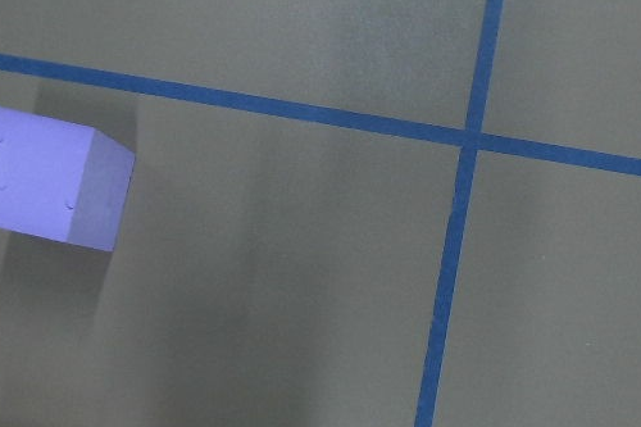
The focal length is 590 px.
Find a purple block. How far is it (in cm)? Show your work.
Location: (45, 177)
Edge pixels: (33, 234), (58, 121)
Size in pixels = √((58 − 33)² + (234 − 121)²) = 116 px
True size ≈ 5.9 cm
Distance = focal length × true size ÷ size in pixels = 590 × 5.9 ÷ 116 = 30.0 cm
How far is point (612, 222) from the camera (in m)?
0.352
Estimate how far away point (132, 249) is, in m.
0.357
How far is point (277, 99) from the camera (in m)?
0.361
